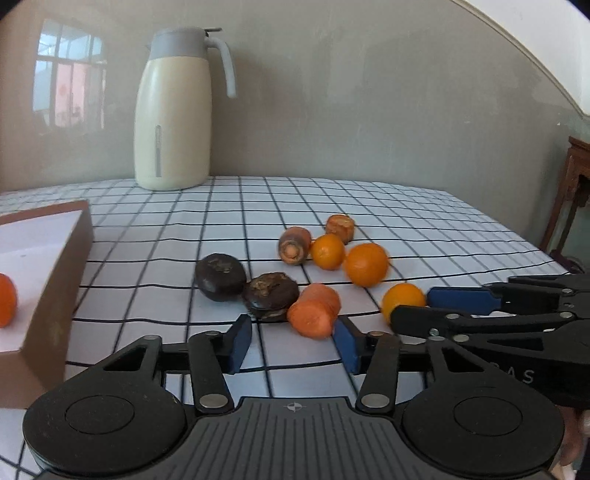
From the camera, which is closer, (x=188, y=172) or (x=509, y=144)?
(x=188, y=172)

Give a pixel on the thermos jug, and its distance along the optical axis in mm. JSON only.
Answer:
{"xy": [173, 111], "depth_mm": 338}

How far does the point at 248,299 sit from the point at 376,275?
10.8 cm

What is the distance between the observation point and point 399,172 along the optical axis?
1.933 ft

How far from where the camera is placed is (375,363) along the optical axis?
0.08m

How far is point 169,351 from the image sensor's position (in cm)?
8.6

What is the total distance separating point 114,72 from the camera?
13.96 inches

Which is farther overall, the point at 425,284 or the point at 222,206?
the point at 222,206

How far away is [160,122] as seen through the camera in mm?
337

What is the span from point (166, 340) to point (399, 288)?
158 millimetres

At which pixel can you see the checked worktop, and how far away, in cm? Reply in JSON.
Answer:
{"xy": [405, 207], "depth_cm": 45.2}

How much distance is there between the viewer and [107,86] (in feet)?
1.19

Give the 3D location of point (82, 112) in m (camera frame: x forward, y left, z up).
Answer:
(0.370, 0.424, 0.284)

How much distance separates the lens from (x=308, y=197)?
42.7cm

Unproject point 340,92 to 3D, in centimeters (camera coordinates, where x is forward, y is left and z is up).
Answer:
(47.7, -9.0, 32.3)

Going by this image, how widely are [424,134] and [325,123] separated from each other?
250 mm

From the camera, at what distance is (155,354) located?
7.8 centimetres

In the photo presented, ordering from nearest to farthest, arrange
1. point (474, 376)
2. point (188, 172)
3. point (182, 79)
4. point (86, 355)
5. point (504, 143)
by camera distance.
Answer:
point (474, 376)
point (86, 355)
point (182, 79)
point (188, 172)
point (504, 143)

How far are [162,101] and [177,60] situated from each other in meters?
0.07
